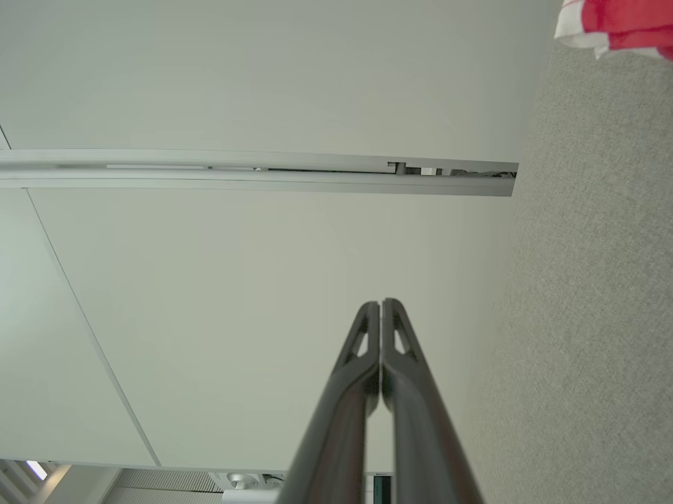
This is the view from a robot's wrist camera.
Estimate how far from the lens point (259, 64) is.

about 625 millimeters

Estimate how far from the lens point (437, 161) is.

about 661 millimeters

Estimate how far from the lens point (514, 297) is.

about 325 millimeters

Estimate how far from the lens point (304, 183) is.

about 700 millimeters

Estimate how far from the lens point (610, 288) is.

about 184 millimeters

